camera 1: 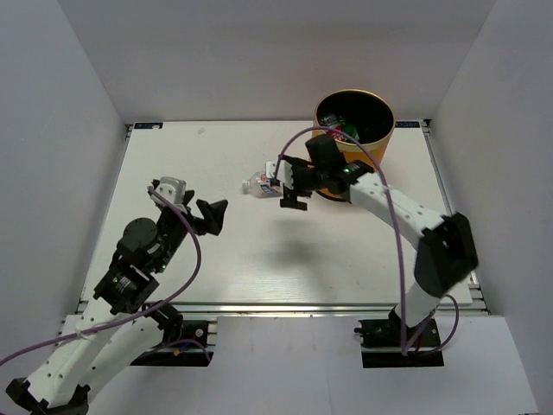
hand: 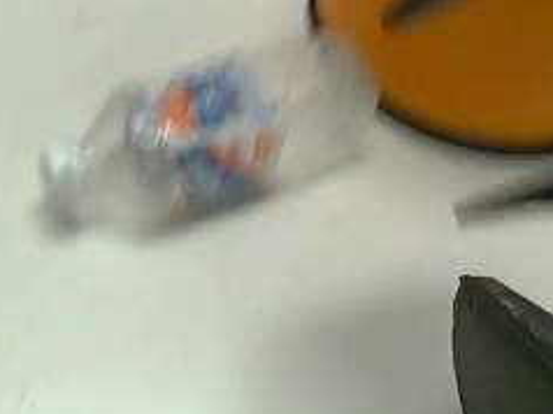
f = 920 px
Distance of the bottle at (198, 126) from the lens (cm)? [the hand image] 48.6 cm
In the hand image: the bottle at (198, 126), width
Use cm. 8.9 cm
